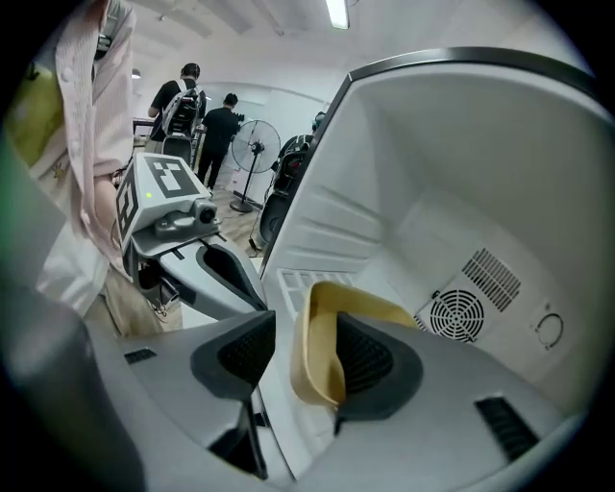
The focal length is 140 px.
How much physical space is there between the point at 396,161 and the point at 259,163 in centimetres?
242.8

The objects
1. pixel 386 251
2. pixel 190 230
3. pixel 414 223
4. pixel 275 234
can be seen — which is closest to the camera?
pixel 190 230

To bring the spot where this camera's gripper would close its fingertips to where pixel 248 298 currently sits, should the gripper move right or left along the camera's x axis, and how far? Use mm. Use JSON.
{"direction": "left", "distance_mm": 48}

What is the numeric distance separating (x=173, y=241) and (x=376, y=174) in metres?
0.231

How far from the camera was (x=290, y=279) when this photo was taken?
0.193m

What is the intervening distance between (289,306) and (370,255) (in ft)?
0.612

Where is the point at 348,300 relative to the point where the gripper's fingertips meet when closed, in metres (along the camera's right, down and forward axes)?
(0.047, 0.005, 0.029)

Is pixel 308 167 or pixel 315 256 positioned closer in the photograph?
pixel 308 167

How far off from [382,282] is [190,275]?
296mm

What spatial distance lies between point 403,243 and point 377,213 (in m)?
0.086

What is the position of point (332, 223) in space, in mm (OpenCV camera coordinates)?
(31, -24, 185)

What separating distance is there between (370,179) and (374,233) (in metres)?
0.101

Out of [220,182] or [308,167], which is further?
[220,182]

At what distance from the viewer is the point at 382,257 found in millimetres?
261

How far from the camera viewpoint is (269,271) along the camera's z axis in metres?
0.202

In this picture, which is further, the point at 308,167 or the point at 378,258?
the point at 378,258

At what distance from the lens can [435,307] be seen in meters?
0.167

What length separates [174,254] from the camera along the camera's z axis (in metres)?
0.099

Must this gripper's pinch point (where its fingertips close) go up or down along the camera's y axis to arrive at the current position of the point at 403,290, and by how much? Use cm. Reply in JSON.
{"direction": "down", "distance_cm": 3.4}

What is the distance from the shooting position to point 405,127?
0.387 feet

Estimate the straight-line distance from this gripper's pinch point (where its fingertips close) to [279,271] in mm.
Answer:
96

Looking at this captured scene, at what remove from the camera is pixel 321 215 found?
17.2 cm

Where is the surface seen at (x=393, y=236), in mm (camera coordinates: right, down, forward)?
(158, -10, 245)

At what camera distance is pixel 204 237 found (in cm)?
13.9

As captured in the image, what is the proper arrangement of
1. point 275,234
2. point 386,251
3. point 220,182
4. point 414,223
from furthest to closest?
point 220,182, point 386,251, point 414,223, point 275,234

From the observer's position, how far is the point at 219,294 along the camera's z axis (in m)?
0.106

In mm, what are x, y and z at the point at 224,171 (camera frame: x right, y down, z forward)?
(-1716, -1448, 2545)
